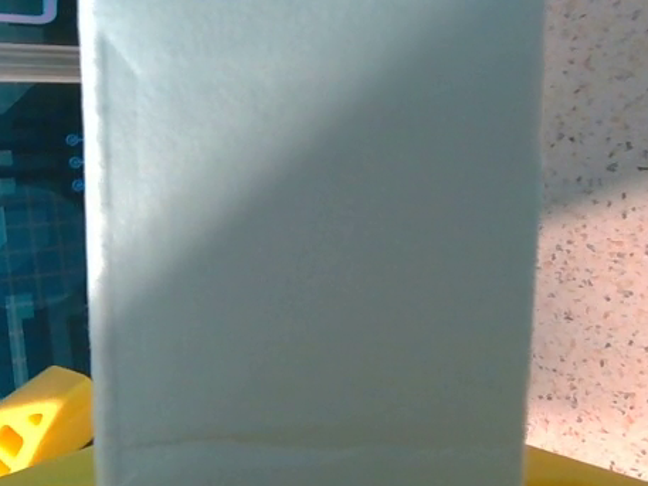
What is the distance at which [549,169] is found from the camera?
0.241 m

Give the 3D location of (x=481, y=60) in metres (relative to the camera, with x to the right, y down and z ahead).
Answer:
(0.015, -0.017, 0.053)

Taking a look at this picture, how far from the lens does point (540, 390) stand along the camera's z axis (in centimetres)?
25.5

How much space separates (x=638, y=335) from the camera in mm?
213

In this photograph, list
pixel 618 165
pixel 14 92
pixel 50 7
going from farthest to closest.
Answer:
pixel 14 92, pixel 50 7, pixel 618 165

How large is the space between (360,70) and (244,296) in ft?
0.078

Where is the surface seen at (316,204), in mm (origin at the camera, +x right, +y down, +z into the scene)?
(-1, -4, 53)

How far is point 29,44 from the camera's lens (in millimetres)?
803

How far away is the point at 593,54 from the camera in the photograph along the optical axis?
218 mm

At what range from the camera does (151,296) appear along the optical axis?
0.052 meters

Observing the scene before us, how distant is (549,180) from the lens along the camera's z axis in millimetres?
241

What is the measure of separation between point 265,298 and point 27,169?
86.0 centimetres

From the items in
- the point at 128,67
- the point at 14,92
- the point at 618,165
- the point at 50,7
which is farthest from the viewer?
the point at 14,92

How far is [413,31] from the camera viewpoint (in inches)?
2.04

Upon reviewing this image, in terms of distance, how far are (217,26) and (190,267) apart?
0.022 m

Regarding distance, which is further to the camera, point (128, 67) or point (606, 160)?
point (606, 160)

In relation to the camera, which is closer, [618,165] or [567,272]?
[618,165]

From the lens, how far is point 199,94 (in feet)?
0.164

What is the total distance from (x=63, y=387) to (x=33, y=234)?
668 mm

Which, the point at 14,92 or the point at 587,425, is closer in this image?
the point at 587,425

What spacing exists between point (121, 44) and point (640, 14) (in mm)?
210

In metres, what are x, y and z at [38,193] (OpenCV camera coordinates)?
(-0.416, -0.073, 0.788)

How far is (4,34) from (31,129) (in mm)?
136
